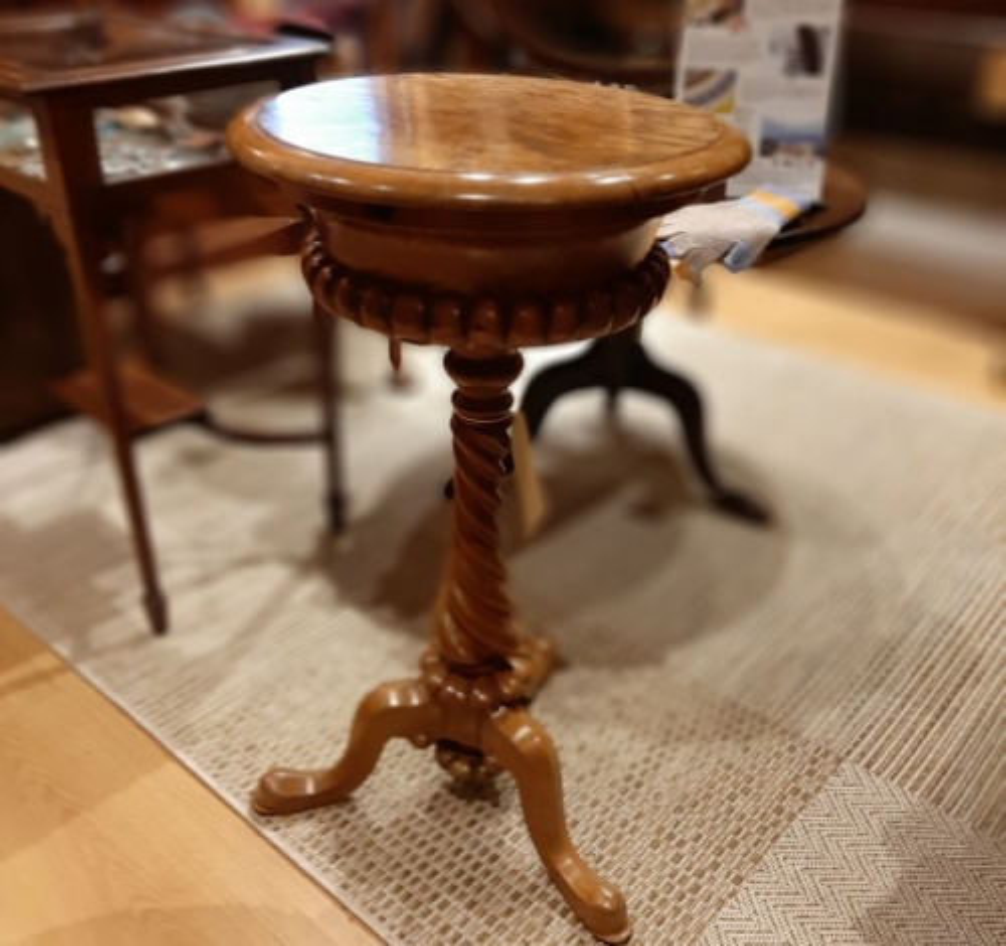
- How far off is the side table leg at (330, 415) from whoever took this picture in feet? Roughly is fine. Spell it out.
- Seven feet.
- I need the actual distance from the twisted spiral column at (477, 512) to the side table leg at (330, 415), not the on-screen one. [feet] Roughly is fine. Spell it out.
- Two feet.
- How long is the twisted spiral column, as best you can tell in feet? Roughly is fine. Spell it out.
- One foot.
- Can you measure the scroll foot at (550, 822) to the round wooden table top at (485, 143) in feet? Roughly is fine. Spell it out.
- Two feet.
